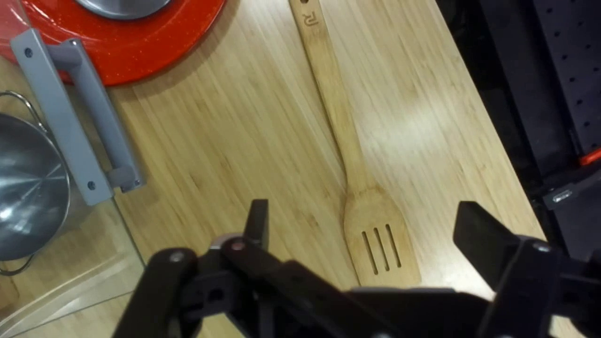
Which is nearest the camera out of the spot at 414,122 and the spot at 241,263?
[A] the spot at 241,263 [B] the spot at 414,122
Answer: [A]
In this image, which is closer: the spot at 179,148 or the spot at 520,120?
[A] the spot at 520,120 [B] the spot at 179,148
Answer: [B]
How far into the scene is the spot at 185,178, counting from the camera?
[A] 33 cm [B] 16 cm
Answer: [A]
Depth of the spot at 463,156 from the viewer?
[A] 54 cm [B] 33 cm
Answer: [B]
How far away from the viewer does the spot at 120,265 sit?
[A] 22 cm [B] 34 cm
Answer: [B]
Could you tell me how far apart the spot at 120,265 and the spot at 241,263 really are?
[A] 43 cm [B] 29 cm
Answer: [B]
